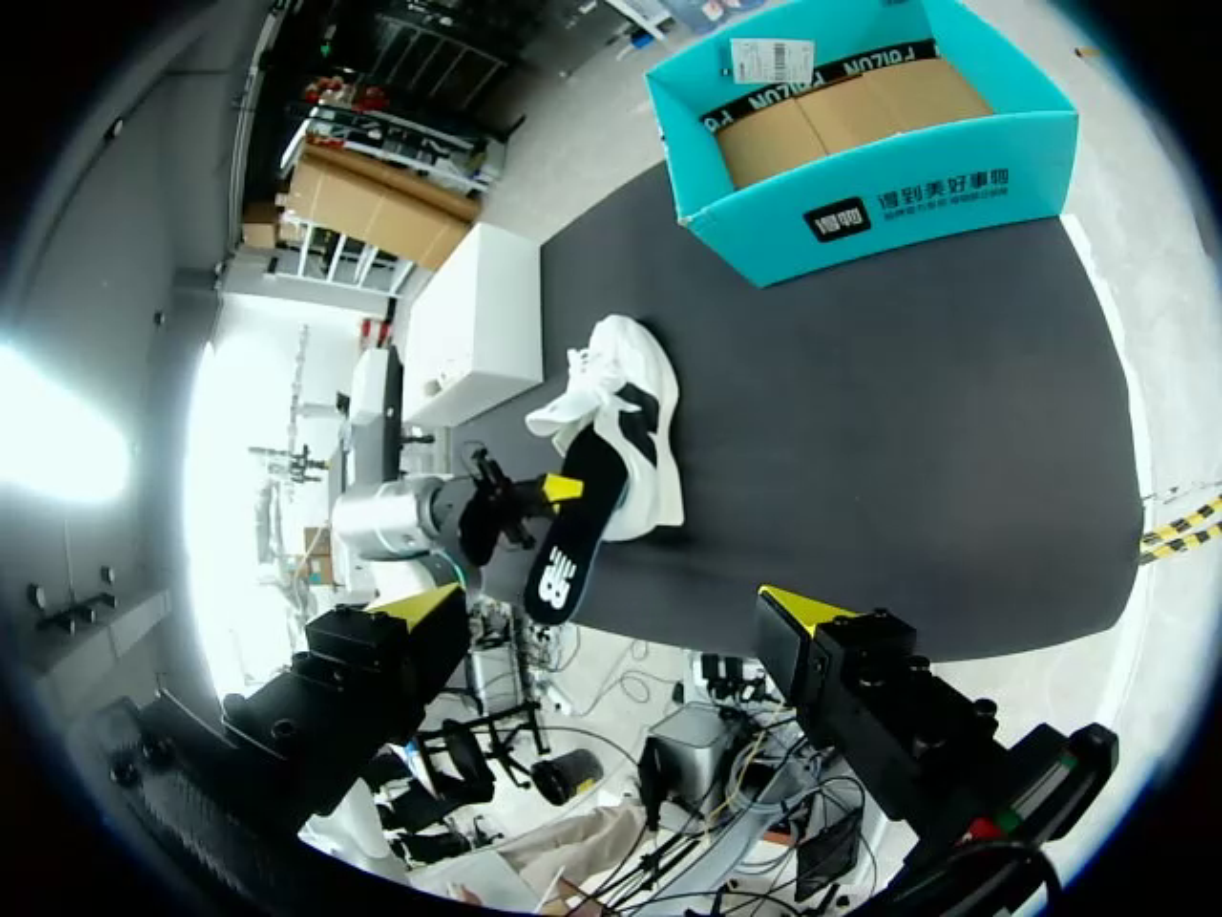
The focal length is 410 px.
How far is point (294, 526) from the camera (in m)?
3.27
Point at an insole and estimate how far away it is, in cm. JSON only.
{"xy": [562, 564], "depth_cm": 37.7}
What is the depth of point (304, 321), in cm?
398.0
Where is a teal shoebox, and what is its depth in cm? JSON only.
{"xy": [850, 218], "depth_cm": 26.9}
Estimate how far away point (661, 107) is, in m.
0.34
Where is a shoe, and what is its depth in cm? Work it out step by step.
Position in the image: (621, 392)
Edge pixels: (571, 351), (683, 520)
Size in pixels = sqrt((683 - 571)^2 + (520 - 351)^2) = 203 px
Real size ≈ 25.1 cm
Distance = focal length * real size / size in pixels = 410 * 25.1 / 203 = 50.7 cm
